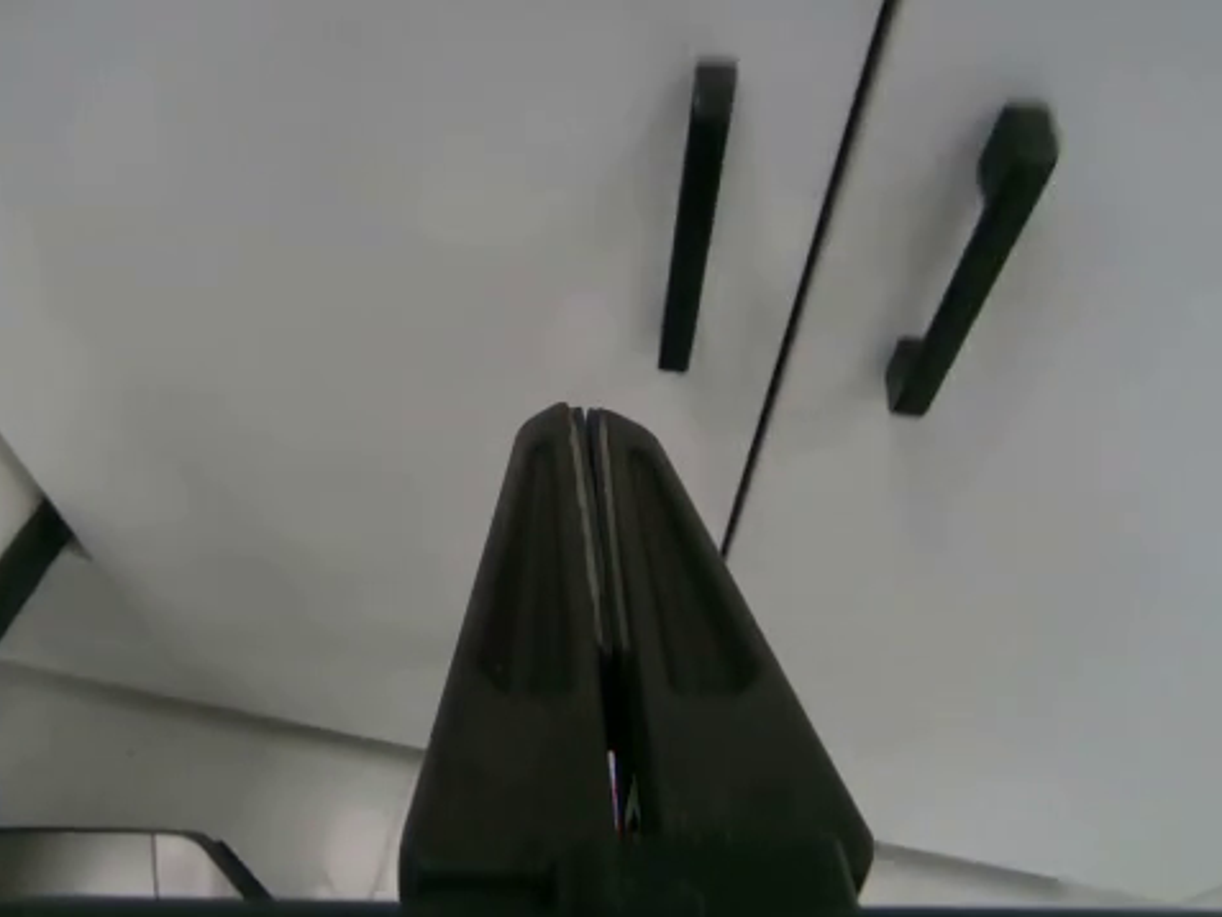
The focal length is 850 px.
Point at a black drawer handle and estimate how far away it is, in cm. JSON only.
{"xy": [1023, 149], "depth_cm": 21.9}
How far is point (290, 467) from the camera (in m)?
0.42
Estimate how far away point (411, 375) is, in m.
0.35
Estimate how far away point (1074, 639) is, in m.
0.41
